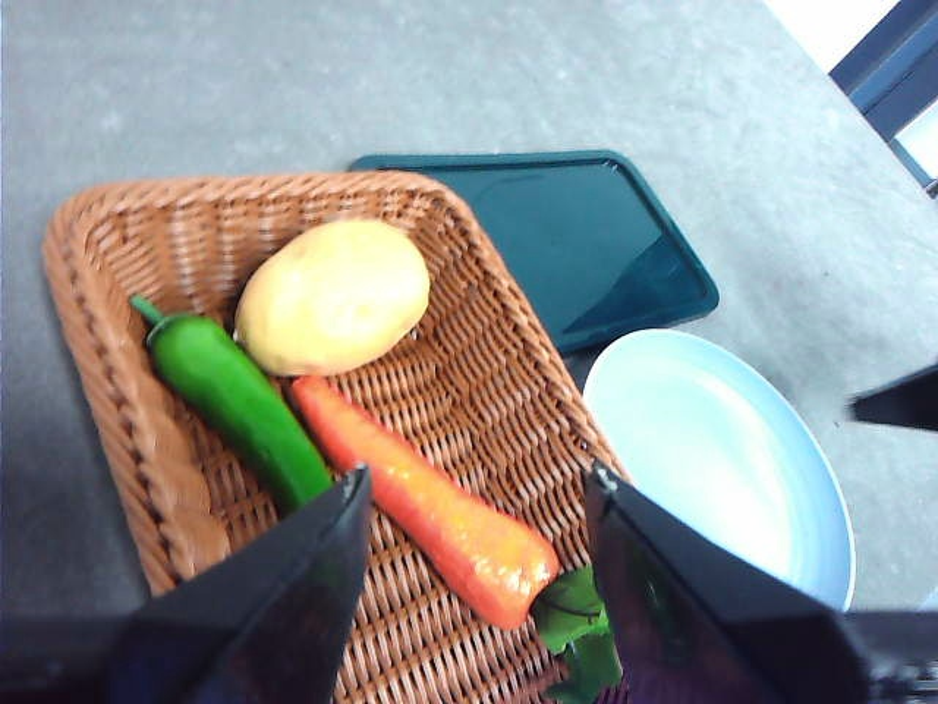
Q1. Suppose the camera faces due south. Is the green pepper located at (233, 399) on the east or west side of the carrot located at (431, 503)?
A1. east

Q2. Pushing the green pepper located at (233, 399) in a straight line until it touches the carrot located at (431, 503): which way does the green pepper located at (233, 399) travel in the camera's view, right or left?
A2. right

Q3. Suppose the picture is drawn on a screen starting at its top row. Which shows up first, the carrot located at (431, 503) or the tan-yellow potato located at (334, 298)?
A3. the tan-yellow potato

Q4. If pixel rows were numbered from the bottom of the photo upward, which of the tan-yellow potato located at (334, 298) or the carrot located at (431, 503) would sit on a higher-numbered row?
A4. the tan-yellow potato

